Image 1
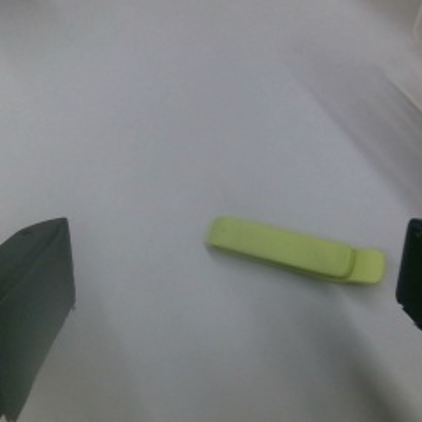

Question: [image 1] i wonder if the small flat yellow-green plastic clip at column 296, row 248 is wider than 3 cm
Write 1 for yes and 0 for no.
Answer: 0

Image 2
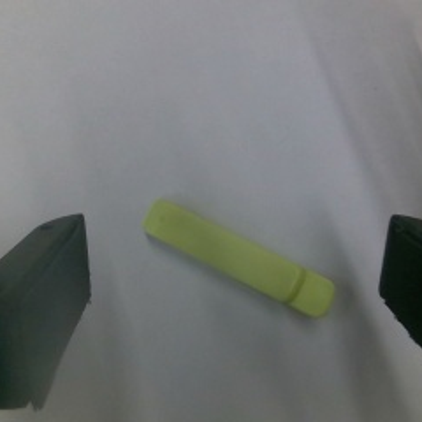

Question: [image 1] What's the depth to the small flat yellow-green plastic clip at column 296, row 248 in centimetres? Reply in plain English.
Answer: As far as I can tell, the small flat yellow-green plastic clip at column 296, row 248 is 14.5 cm from the camera.

